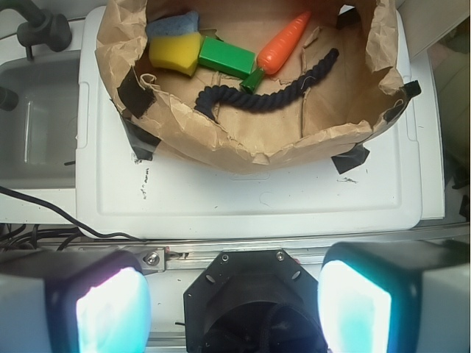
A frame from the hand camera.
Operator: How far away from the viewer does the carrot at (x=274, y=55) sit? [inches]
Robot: Roughly 10.6 in from the viewpoint.
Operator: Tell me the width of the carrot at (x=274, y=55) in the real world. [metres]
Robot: Around 0.026 m, I'd say.
